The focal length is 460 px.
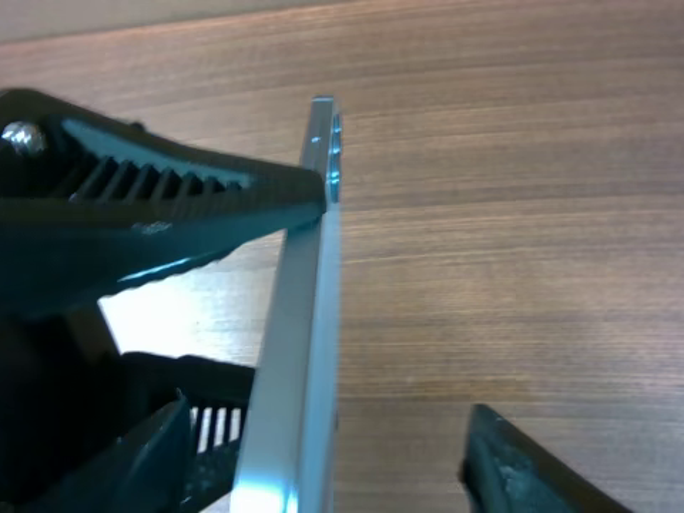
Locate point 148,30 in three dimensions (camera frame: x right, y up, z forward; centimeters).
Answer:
(-21.1, 24.7, 49.5)

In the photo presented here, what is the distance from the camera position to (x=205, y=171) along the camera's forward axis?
10.0 centimetres

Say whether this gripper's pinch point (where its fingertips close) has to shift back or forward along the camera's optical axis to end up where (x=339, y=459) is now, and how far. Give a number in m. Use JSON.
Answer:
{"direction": "forward", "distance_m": 0.243}

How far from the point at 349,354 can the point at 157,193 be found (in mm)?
285

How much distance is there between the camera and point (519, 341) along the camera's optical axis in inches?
13.81

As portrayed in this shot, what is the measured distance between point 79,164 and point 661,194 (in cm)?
41.7

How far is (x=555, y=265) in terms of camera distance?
366 millimetres

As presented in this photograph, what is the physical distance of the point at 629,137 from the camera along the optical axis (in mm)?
393

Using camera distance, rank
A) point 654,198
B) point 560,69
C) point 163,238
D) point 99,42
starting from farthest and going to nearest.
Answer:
point 99,42
point 560,69
point 654,198
point 163,238

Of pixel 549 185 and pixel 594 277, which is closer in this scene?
pixel 594 277

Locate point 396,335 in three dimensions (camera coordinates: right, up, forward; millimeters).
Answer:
(42, -62, 362)

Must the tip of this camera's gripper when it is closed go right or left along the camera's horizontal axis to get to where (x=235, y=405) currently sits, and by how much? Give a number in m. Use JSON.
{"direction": "left", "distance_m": 0.030}

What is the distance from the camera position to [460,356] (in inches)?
13.86

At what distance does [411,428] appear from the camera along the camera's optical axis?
13.39 inches

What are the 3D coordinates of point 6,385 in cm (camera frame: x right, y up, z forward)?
(-7.9, -3.0, 10.5)

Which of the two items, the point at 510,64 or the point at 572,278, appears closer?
the point at 572,278

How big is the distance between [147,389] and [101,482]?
9.5 centimetres

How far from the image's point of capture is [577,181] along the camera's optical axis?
38.6 cm

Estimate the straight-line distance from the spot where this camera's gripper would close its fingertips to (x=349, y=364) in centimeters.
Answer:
27.0

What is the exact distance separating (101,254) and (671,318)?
1.287 feet

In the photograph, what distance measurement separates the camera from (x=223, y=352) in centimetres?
37.3

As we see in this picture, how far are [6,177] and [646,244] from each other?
0.41m

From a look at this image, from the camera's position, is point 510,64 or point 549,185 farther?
point 510,64

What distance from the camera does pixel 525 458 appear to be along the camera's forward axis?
0.07m

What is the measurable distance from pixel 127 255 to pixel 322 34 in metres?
0.45

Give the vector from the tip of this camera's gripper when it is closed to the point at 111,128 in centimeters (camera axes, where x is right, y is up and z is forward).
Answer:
(-4.9, 6.4, 0.8)

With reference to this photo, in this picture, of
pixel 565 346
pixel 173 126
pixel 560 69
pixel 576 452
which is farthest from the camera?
pixel 173 126
